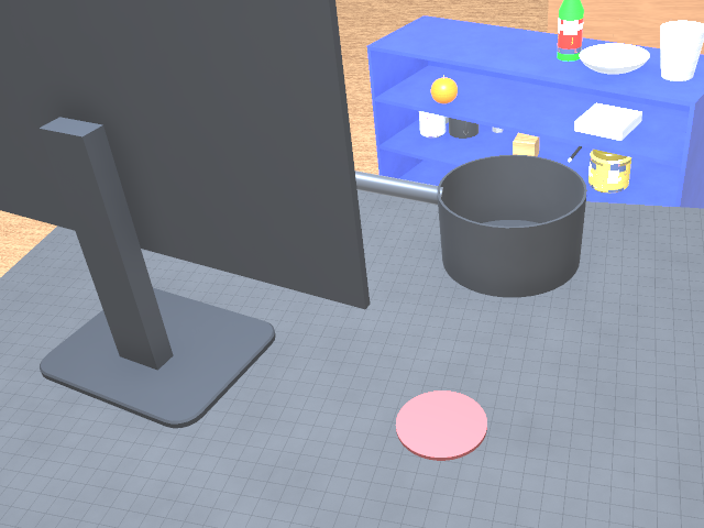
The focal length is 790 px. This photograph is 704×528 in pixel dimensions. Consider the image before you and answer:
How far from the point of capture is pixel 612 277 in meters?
0.909

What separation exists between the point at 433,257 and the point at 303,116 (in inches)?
16.84

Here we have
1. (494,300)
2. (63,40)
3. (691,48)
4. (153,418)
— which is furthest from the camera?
(691,48)

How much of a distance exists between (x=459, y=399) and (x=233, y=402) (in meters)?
0.226

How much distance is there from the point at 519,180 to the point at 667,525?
479mm

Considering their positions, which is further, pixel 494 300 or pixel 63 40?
pixel 494 300

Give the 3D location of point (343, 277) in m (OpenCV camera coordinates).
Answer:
(-0.007, 0.011, 0.659)

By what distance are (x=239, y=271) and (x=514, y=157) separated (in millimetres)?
418

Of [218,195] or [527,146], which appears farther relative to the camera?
[527,146]

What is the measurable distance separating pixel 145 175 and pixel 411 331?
32.9cm

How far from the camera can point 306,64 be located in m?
0.560

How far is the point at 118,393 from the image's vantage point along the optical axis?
2.690ft

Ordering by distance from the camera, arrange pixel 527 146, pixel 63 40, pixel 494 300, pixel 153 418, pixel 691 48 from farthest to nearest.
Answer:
pixel 527 146, pixel 691 48, pixel 494 300, pixel 153 418, pixel 63 40

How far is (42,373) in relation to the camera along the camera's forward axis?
863 mm

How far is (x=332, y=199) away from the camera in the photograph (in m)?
0.618

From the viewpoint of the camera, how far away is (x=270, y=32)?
0.561 m

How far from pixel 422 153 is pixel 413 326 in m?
1.167

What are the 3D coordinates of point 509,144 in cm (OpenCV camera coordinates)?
(39.4, -29.8, 197.6)

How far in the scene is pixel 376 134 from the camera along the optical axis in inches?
79.95

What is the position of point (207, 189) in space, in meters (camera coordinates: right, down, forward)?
(-0.124, -0.064, 0.687)

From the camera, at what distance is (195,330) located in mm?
893

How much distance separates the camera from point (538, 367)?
0.799 meters
